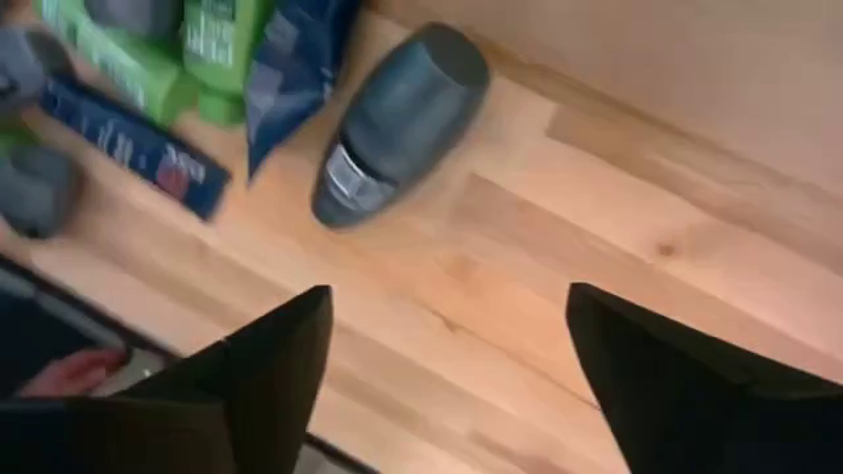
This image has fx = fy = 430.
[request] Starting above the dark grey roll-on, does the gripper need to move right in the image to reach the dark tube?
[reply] No.
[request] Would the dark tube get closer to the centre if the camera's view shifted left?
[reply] Yes.
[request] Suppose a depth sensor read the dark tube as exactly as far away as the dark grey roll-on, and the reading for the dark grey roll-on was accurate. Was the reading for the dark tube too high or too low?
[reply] Too low.
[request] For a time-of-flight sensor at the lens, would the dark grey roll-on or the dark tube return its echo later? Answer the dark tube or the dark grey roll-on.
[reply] The dark tube.
